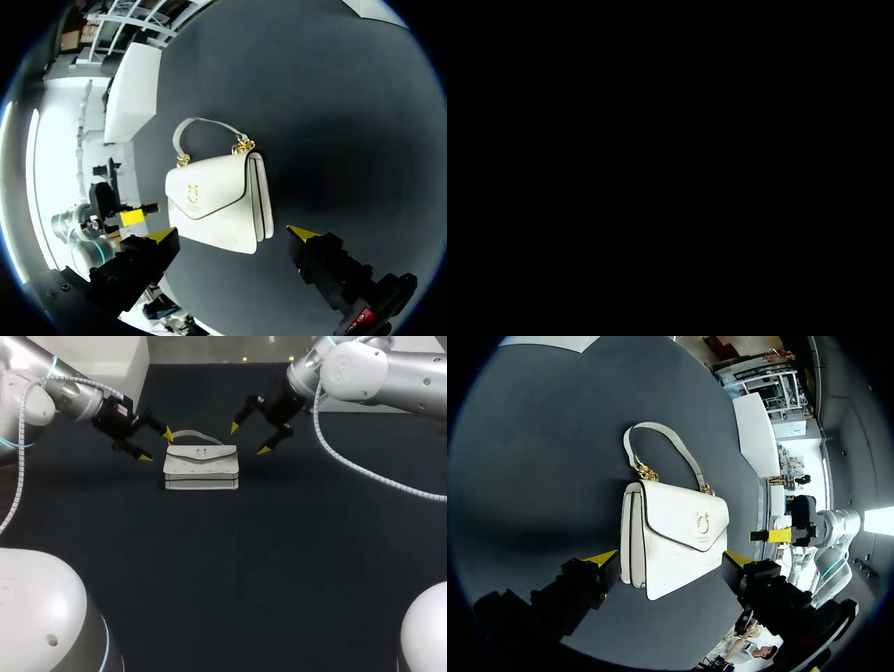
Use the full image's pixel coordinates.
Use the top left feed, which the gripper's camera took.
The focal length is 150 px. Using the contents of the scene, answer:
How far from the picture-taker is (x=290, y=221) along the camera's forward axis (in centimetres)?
19.2

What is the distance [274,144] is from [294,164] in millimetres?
40

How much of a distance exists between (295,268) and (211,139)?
0.274 meters

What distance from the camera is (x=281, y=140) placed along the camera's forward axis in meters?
0.191

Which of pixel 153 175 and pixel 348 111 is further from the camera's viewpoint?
pixel 153 175

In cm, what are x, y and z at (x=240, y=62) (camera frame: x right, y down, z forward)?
(1.7, -19.9, 21.2)

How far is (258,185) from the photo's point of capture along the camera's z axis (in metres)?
0.190

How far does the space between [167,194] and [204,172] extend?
125 mm

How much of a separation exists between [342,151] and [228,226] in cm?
17.7

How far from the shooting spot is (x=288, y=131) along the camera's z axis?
0.184m

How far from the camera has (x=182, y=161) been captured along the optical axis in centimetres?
29.7

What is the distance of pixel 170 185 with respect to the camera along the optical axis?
0.275 m

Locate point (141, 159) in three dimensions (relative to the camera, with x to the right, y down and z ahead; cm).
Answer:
(-34.4, -5.5, 49.6)

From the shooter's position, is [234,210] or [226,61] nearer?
[234,210]

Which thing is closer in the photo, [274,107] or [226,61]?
[274,107]

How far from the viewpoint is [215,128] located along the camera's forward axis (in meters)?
0.261

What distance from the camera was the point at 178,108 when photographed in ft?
1.066
